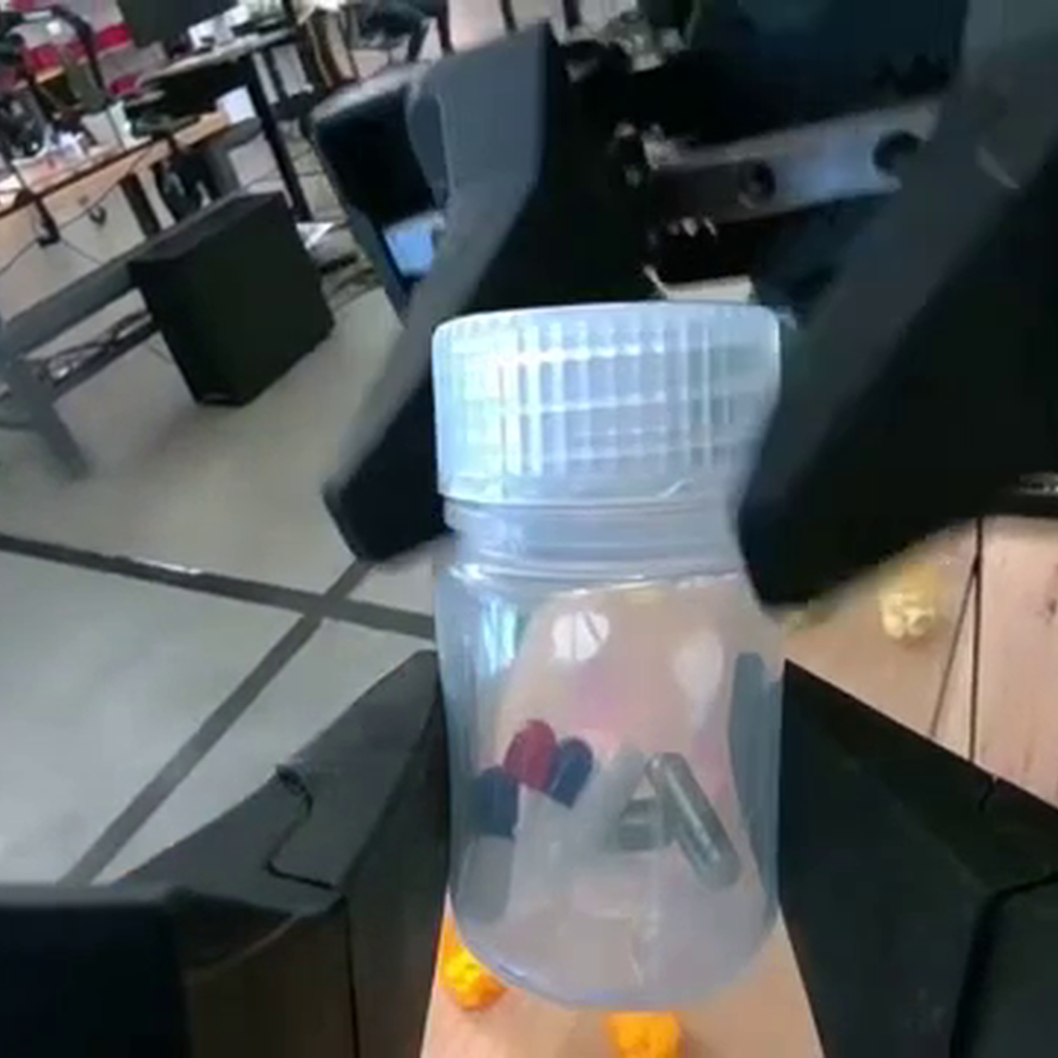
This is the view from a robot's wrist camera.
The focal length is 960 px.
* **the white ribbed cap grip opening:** 1.7 cm
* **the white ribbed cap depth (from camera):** 8.6 cm
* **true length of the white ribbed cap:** 3.3 cm
